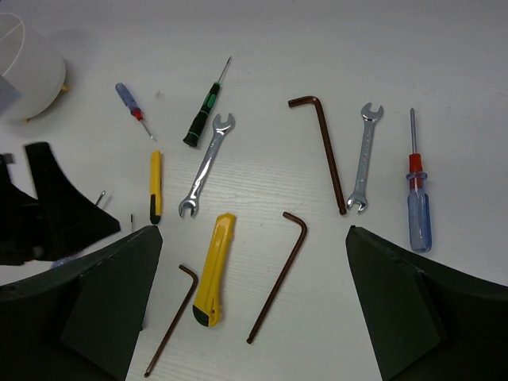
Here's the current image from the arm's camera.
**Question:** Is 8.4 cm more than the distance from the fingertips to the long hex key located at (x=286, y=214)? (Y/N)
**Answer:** N

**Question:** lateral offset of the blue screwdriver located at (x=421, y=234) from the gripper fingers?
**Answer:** 16.5 cm to the right

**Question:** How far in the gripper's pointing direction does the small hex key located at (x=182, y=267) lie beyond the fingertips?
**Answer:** 9.0 cm

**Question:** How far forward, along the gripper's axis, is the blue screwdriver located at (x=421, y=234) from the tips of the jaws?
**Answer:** 8.4 cm

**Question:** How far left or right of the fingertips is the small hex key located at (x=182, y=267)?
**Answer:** 8.2 cm to the left

